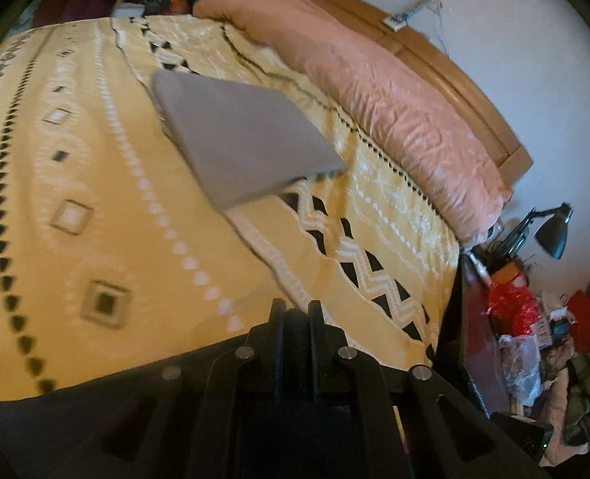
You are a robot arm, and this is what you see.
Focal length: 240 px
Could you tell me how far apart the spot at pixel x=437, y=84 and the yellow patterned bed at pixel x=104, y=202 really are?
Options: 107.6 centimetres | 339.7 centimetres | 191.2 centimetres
107.6 centimetres
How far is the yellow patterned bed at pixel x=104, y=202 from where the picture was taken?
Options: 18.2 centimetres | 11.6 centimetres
18.2 centimetres
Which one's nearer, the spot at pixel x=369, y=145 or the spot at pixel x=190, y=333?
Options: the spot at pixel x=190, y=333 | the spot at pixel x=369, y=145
the spot at pixel x=190, y=333
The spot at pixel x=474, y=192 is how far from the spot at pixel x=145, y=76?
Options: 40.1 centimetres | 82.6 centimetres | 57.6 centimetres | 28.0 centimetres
82.6 centimetres
